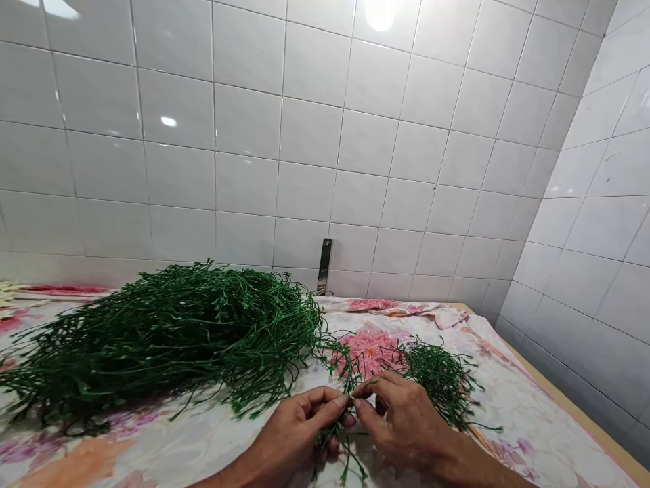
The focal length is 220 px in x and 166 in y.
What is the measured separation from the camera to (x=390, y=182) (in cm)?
60.7

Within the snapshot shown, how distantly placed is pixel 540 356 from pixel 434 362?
465 millimetres

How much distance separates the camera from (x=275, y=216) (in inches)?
27.29

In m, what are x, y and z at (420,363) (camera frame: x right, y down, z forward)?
(0.187, 0.316, 0.401)

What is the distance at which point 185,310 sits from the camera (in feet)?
1.500

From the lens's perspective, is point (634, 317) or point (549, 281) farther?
point (549, 281)

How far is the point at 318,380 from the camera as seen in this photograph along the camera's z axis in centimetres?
40.8

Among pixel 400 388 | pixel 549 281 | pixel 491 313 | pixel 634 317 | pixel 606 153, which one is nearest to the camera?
pixel 400 388

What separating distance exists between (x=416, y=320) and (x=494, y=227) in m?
0.473

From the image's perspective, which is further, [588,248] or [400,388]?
[588,248]

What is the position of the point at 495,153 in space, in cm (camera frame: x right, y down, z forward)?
(49.6, -35.9, 53.2)

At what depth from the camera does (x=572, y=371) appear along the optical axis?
16.20 inches

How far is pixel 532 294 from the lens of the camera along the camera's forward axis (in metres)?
0.555

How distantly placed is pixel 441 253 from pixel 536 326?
43.1 centimetres

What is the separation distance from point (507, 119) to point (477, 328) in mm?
792

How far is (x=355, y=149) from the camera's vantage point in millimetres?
594

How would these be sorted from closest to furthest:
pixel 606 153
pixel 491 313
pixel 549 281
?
pixel 606 153, pixel 549 281, pixel 491 313

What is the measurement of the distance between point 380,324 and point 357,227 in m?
0.363

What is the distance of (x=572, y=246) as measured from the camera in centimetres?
44.1

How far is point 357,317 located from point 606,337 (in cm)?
62.2

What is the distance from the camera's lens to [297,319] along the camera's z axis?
1.365 feet

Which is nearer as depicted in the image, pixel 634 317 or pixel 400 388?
pixel 400 388

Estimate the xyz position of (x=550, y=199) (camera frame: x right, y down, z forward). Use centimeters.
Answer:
(70.9, -19.1, 52.2)
